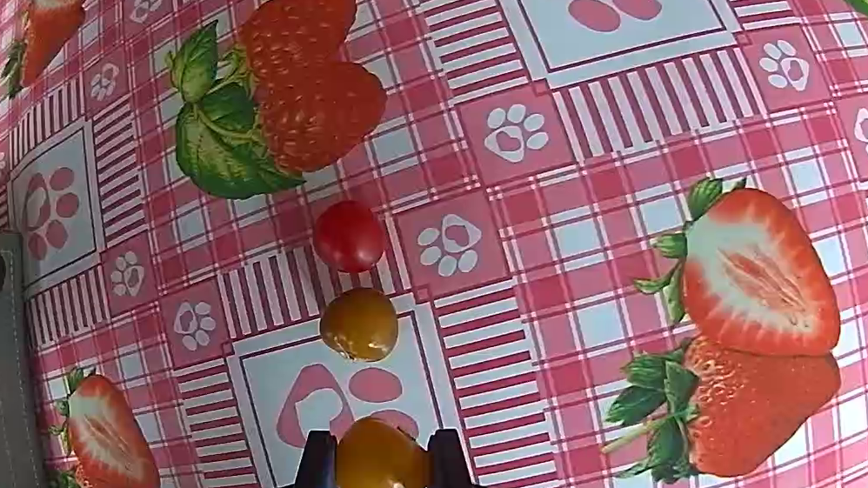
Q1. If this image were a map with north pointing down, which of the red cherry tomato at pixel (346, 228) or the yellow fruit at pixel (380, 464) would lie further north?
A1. the yellow fruit

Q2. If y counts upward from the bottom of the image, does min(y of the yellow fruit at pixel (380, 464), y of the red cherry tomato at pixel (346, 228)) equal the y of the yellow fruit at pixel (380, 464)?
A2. yes

